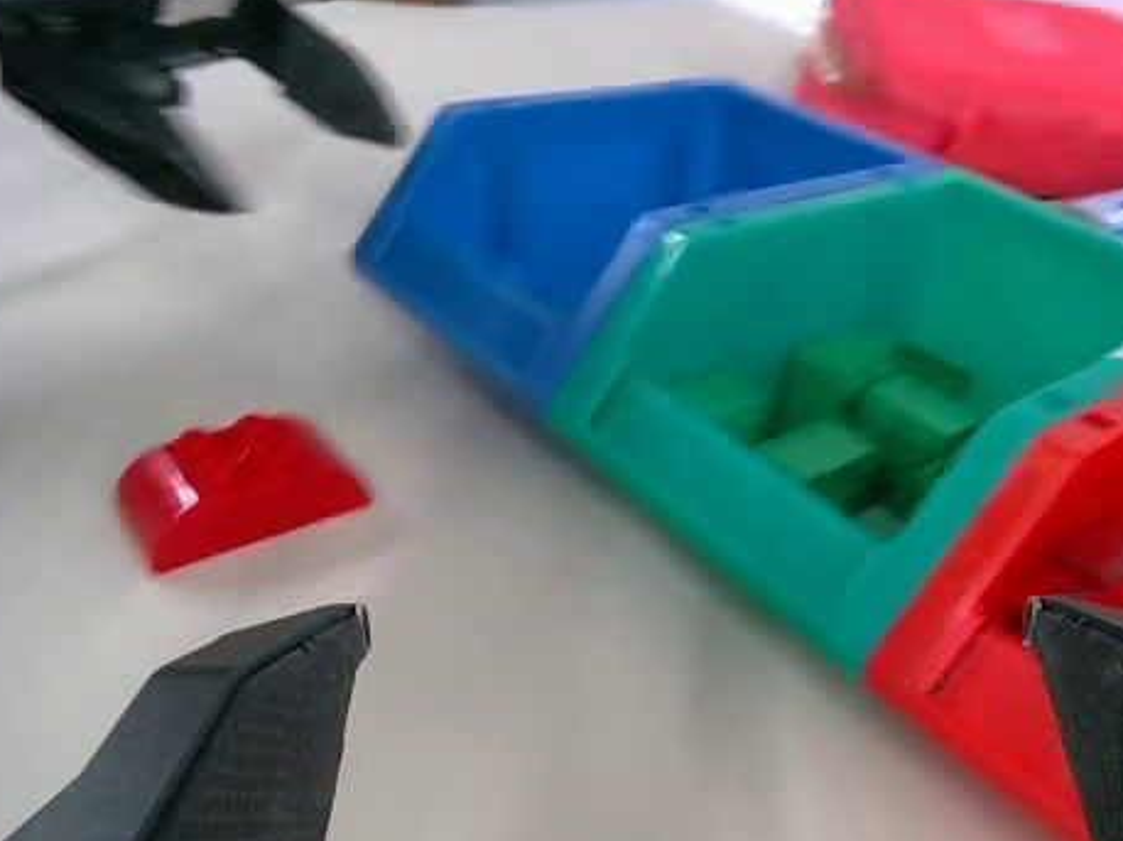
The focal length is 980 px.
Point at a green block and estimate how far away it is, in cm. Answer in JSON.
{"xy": [825, 457], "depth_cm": 26.5}
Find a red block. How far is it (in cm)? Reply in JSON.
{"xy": [209, 494], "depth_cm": 24.7}
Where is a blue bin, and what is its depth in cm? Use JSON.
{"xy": [530, 207], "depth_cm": 36.0}
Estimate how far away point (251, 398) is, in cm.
31.3
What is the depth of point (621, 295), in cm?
26.8
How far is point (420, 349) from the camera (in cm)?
34.9
